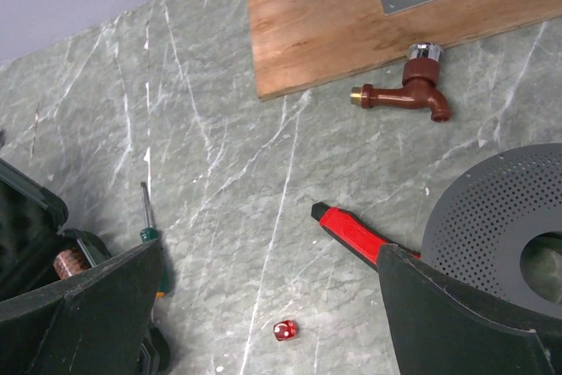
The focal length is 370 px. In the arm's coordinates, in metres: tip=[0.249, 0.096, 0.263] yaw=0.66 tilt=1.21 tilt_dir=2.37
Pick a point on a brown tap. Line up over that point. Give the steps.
Brown tap: at (417, 96)
Where the gripper would land: (363, 294)
Gap right in the image ≈ 0.073 m
Gap up in the image ≈ 0.202 m
Image right, in the arm's axes = (cos(yaw), sin(yaw)) = (cos(0.66), sin(0.66)) = (0.790, 0.613)
Image up, in the arm's axes = (-sin(yaw), cos(yaw)) = (-0.613, 0.790)
Move = gap right × image right + gap up × image up = 0.073 × (0.790, 0.613) + 0.202 × (-0.613, 0.790) = (-0.066, 0.204) m
New position = tip + move = (0.249, 0.096) + (-0.066, 0.204) = (0.183, 0.300) m
Distance to move = √((-0.066)² + 0.204²) = 0.214 m
Lined up to begin with (within 0.02 m)? 0.214 ≥ 0.02, so no
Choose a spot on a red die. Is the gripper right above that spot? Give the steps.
Red die: at (284, 329)
Where the gripper would land: (363, 294)
Gap right in the image ≈ -0.079 m
Gap up in the image ≈ -0.033 m
Image right, in the arm's axes = (cos(yaw), sin(yaw)) = (cos(0.66), sin(0.66)) = (0.790, 0.613)
Image up, in the arm's axes = (-sin(yaw), cos(yaw)) = (-0.613, 0.790)
Move = gap right × image right + gap up × image up = -0.079 × (0.790, 0.613) + (-0.033) × (-0.613, 0.790) = (-0.042, -0.074) m
New position = tip + move = (0.249, 0.096) + (-0.042, -0.074) = (0.207, 0.022) m
Distance to move = √((-0.042)² + (-0.074)²) = 0.085 m
Lined up (within 0.02 m)? 0.085 ≥ 0.02, so no
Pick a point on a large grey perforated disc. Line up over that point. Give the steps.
Large grey perforated disc: at (543, 188)
Where the gripper would land: (363, 294)
Gap right in the image ≈ 0.155 m
Gap up in the image ≈ 0.074 m
Image right, in the arm's axes = (cos(yaw), sin(yaw)) = (cos(0.66), sin(0.66)) = (0.790, 0.613)
Image up, in the arm's axes = (-sin(yaw), cos(yaw)) = (-0.613, 0.790)
Move = gap right × image right + gap up × image up = 0.155 × (0.790, 0.613) + 0.074 × (-0.613, 0.790) = (0.077, 0.153) m
New position = tip + move = (0.249, 0.096) + (0.077, 0.153) = (0.326, 0.249) m
Distance to move = √(0.077² + 0.153²) = 0.171 m
Lined up to begin with (within 0.02 m)? 0.171 ≥ 0.02, so no
